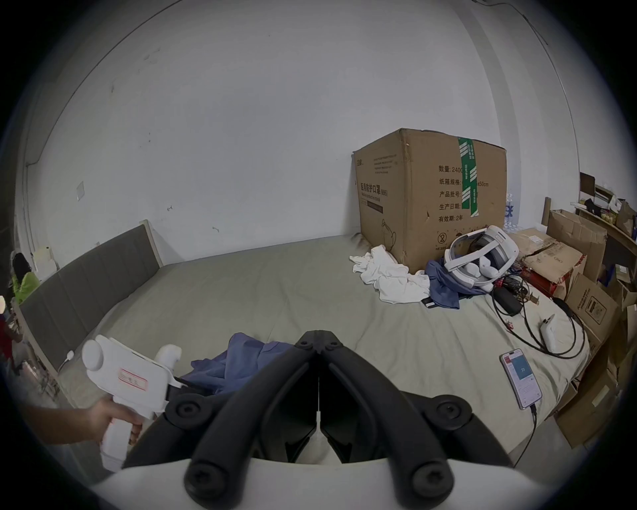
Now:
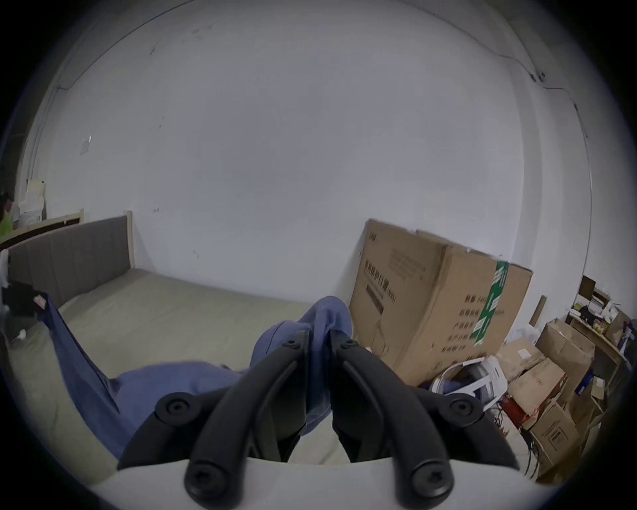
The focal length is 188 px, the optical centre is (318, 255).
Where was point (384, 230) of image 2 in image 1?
[364, 152]
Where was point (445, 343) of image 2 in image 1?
[439, 212]
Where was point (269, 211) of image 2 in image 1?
[267, 169]
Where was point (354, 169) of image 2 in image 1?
[327, 115]
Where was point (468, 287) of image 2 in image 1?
[437, 159]
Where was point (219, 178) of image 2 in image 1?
[216, 159]
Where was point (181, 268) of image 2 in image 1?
[205, 247]
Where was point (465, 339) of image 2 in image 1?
[458, 208]
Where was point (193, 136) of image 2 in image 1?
[183, 136]
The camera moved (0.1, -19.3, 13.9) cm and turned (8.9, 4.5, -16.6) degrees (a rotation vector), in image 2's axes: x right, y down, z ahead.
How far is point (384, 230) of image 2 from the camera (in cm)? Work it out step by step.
Match in image 1: (364, 152)
Lens distortion: too large to triangulate
Depth ≈ 73.0 cm
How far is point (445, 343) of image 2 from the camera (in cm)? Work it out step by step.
Match in image 1: (439, 212)
Lens distortion: too large to triangulate
Depth ≈ 42.3 cm
